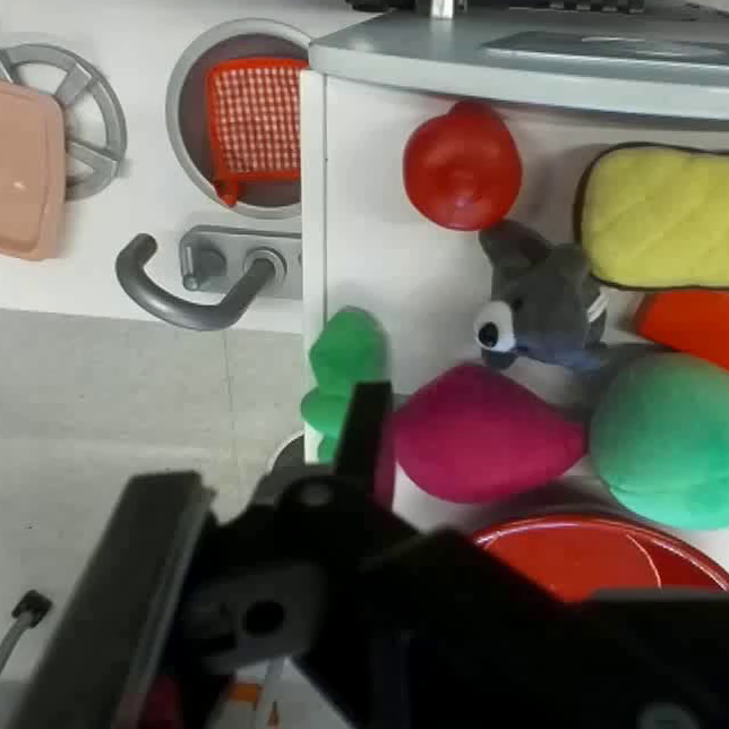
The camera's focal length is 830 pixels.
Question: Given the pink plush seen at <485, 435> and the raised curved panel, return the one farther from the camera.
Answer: Looking at the pink plush seen at <485, 435> and the raised curved panel, the one further back is the pink plush.

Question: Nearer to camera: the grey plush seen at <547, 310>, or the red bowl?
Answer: Of the two, the grey plush seen at <547, 310> and the red bowl, the one nearest the camera is the grey plush.

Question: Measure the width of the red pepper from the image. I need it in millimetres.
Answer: Width-wise, the red pepper comes in at 39 mm.

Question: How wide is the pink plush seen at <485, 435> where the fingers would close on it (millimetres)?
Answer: In reality, the pink plush seen at <485, 435> is 62 mm wide.

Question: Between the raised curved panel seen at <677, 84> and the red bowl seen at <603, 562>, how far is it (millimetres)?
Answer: Measured in 3D, the distance from the red bowl to the raised curved panel is 215 mm.

